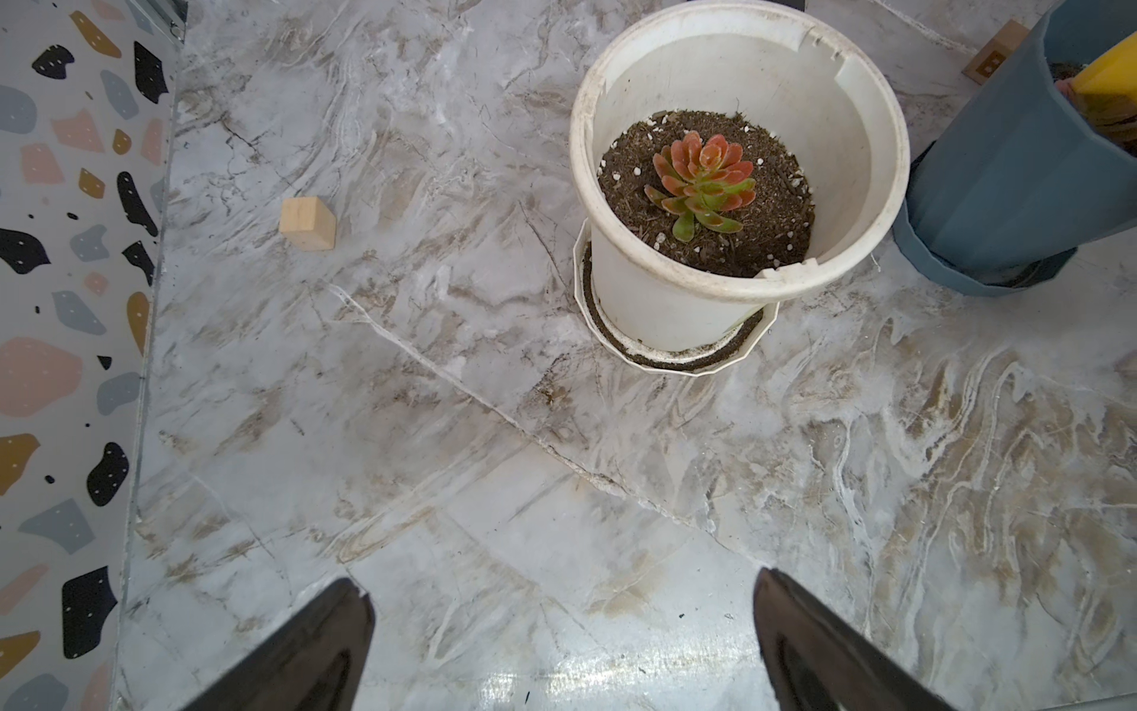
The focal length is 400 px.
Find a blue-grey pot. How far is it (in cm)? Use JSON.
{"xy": [1009, 184], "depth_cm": 25.0}
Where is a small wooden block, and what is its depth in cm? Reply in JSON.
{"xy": [307, 223], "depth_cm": 32.4}
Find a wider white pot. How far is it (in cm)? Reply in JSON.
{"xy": [580, 184], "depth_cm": 19.7}
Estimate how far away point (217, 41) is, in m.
0.407
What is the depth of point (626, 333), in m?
0.313
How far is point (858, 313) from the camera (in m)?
0.322
